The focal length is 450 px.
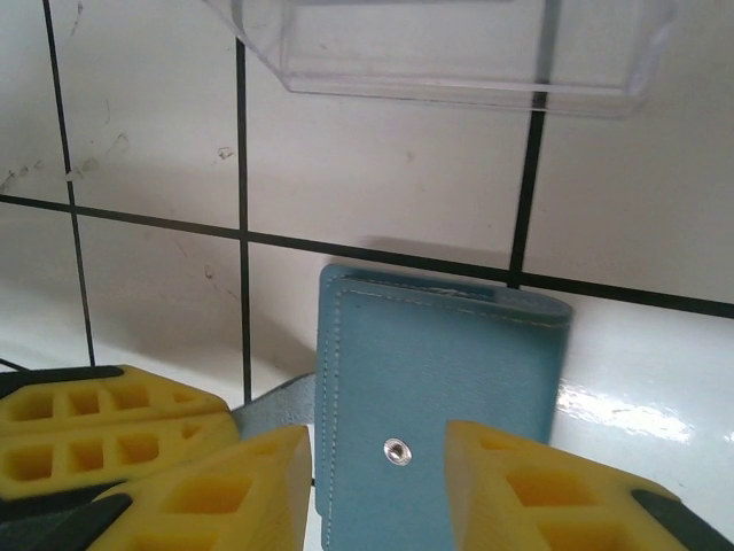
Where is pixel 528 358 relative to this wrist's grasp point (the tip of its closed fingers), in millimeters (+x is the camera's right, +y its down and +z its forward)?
(41, -14, 26)

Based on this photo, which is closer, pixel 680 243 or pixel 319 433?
pixel 680 243

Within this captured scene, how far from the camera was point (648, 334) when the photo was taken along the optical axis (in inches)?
4.86

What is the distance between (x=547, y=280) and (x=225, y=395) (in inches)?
5.58

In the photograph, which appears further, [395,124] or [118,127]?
[118,127]

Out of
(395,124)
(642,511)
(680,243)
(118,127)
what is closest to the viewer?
(642,511)

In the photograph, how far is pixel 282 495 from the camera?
0.07m

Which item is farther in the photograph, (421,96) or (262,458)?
(421,96)

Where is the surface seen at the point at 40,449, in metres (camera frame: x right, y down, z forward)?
(-0.082, 0.043, 0.113)

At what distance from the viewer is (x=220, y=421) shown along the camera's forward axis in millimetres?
138

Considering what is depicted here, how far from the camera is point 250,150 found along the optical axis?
16.3 cm

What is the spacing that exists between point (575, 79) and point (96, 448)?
0.16 metres

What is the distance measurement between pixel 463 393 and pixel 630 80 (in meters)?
0.09

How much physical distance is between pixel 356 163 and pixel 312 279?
4.5 cm

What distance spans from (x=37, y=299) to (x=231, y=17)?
186mm

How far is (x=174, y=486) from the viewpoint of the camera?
67 mm

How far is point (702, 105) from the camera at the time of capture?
107mm

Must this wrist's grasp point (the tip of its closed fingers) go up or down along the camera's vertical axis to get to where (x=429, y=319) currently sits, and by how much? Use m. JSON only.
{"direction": "up", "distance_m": 0.023}

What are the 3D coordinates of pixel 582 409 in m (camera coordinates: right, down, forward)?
(0.065, 0.039, 0.136)

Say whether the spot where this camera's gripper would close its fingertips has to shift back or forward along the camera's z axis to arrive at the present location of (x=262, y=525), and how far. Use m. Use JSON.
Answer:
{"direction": "back", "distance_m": 0.034}

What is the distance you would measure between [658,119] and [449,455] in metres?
0.10

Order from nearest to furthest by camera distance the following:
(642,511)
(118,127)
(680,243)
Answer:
(642,511) → (680,243) → (118,127)

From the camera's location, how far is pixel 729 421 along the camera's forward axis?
0.12m

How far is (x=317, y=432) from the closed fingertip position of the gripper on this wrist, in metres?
0.07

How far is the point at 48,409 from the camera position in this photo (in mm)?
132

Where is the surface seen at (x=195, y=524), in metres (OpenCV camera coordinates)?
(-0.022, 0.031, 0.058)

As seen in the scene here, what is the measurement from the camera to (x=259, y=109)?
15.7 cm
